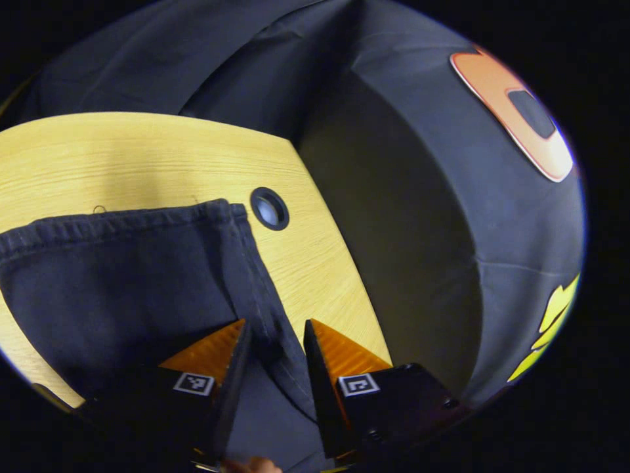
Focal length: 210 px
Q: If I'm looking through this camera, how far away is the table seen at <125, 157> in inches?
A: 4.1 in
Q: Does the camera see the jeans seen at <125, 289> at a greater distance than pixel <357, 156>?
A: no
Q: Guess how far pixel <378, 114> is from the lens. I need it in inches.
A: 8.7 in
Q: How far is pixel <229, 200> away from the jeans seen at <125, 289> in inches?
A: 5.1 in
Q: Which of these is closer to the viewer: pixel <138, 200> or pixel <393, 327>?
A: pixel <138, 200>
Q: Need to know the nearer one: pixel <229, 200> or pixel <172, 173>.
A: pixel <172, 173>
Q: What distance separates pixel <165, 169> from the camera in inches?
A: 5.3 in
Q: Find the distance between pixel <138, 200> and the table seen at <125, 157>. I need it in inches.
A: 2.0 in
